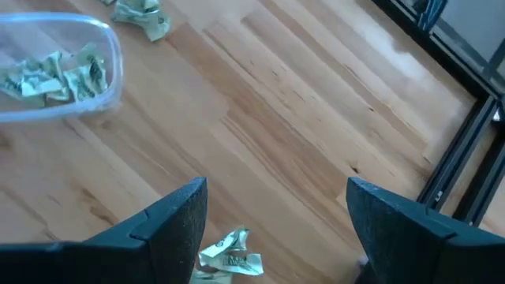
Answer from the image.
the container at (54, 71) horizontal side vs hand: left
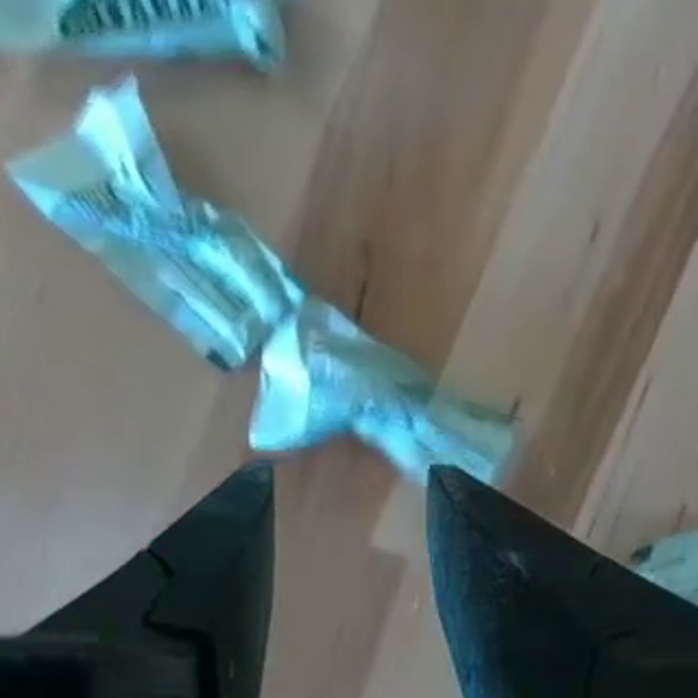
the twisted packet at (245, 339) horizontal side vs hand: left
